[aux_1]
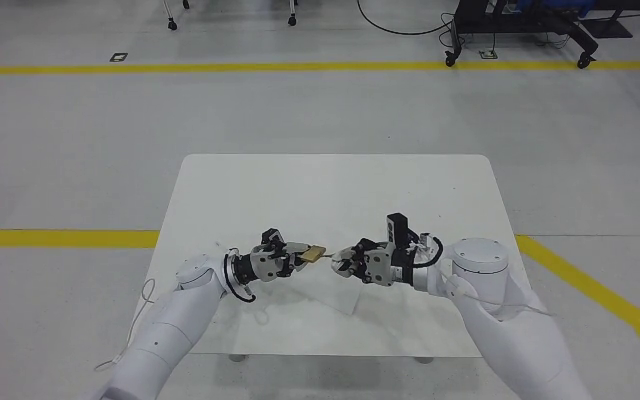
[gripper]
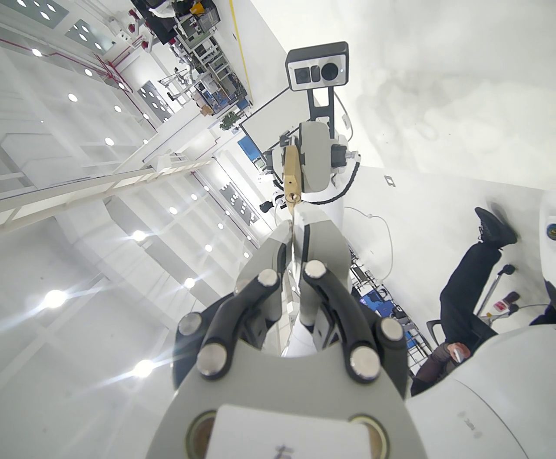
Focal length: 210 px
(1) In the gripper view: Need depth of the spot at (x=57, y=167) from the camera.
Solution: 2.9 m
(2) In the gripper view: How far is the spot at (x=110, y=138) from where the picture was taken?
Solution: 4.1 m
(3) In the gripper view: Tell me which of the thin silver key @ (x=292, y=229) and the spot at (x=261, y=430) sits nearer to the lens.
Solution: the spot at (x=261, y=430)
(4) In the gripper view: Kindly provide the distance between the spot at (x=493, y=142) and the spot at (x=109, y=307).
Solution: 4.3 m
